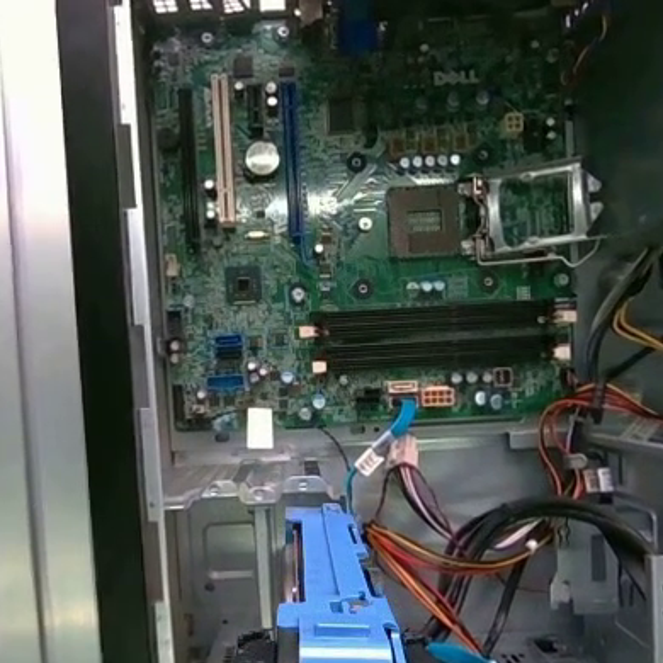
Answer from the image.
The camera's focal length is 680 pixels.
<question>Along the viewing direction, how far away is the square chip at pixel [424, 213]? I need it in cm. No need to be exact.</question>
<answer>Approximately 40 cm</answer>
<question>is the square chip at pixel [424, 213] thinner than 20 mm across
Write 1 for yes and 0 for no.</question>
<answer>0</answer>
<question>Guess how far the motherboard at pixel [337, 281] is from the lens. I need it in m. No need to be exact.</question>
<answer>Approximately 0.40 m</answer>
